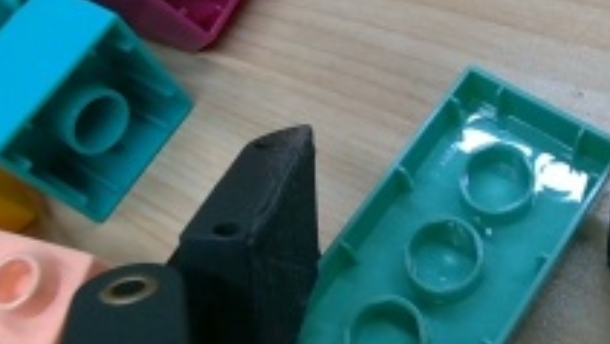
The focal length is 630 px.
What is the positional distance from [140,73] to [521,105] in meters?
0.074

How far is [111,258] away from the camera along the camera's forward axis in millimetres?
132

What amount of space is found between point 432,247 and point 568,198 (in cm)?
2.4

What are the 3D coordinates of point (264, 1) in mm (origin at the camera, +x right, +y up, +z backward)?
(-9, 40, -150)

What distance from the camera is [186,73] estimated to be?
5.80 inches

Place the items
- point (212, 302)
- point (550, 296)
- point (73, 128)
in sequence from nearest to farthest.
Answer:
point (212, 302), point (550, 296), point (73, 128)

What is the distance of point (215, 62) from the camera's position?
14.6cm

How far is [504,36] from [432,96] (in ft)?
0.069

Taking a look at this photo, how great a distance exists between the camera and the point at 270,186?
0.267 ft

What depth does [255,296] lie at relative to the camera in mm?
71

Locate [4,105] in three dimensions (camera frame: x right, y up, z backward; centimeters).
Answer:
(-4.9, 1.1, -11.3)

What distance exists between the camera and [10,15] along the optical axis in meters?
0.135

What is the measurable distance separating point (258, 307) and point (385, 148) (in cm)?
6.0

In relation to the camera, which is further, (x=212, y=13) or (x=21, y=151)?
(x=212, y=13)

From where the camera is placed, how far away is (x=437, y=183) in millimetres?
109

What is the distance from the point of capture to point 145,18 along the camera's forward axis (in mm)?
141

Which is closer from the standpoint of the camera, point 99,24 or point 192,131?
point 99,24
